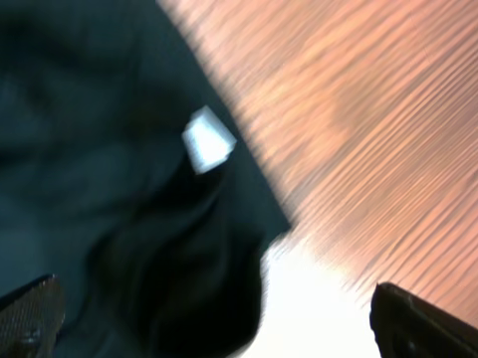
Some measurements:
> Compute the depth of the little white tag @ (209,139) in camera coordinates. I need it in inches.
Roughly 9 in from the viewpoint.
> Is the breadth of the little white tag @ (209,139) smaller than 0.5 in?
no
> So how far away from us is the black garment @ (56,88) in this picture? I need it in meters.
It's 0.20 m away.
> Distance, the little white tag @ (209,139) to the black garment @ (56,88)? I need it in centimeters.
About 10 cm apart.
